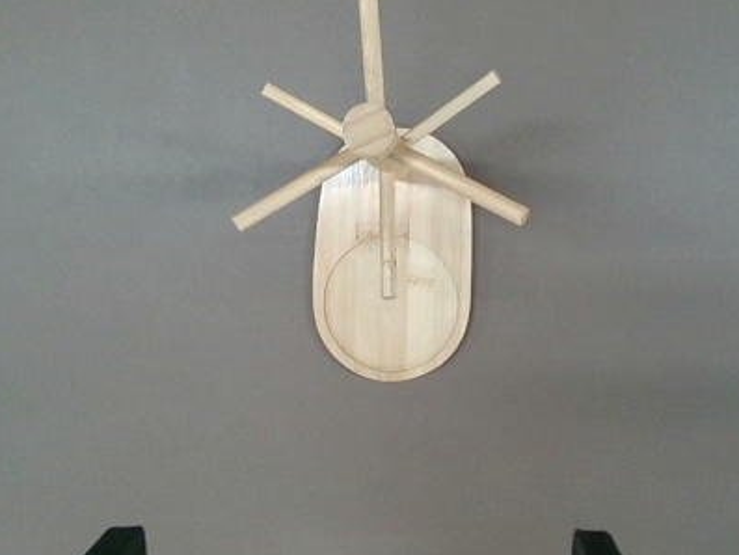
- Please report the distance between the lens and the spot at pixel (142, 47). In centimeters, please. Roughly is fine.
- Roughly 64cm.
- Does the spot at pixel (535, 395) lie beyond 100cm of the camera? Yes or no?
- No.
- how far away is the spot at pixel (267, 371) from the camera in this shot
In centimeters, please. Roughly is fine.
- Roughly 66cm.
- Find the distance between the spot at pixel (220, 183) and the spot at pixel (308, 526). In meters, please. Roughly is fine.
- Roughly 0.32m.
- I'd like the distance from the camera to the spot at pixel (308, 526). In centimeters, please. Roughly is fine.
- Roughly 67cm.
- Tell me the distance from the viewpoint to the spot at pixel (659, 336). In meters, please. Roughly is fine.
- Roughly 0.62m.
